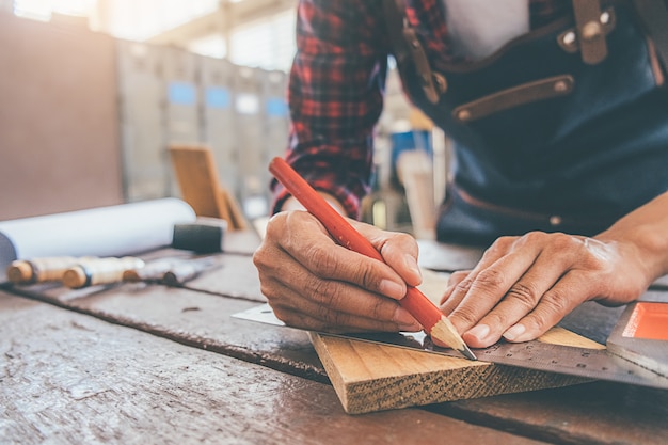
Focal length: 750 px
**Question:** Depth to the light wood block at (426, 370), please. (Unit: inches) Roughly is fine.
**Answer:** About 15in

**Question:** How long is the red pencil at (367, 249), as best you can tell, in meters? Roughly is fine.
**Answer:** About 0.17m

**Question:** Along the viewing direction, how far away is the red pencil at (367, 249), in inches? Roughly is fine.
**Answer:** About 18in

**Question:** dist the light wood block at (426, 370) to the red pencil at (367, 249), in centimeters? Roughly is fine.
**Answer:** About 10cm

